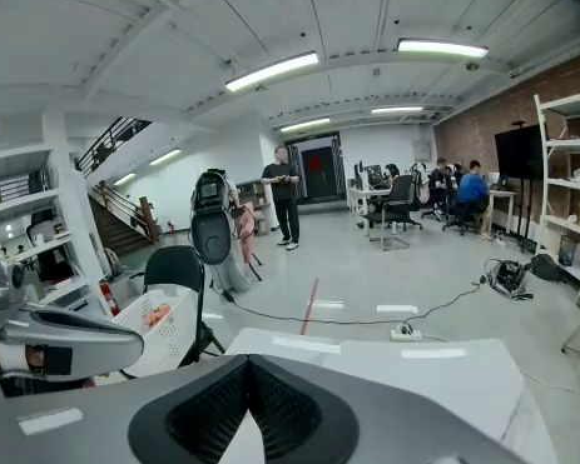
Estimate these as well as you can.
nearest pick (the surface at column 155, row 100, the basket at column 162, row 323):
The basket at column 162, row 323
farther from camera (the surface at column 291, row 219 vs the surface at column 353, row 368):
The surface at column 291, row 219
sensor-to-surface at column 192, row 292 distance:
0.7 m
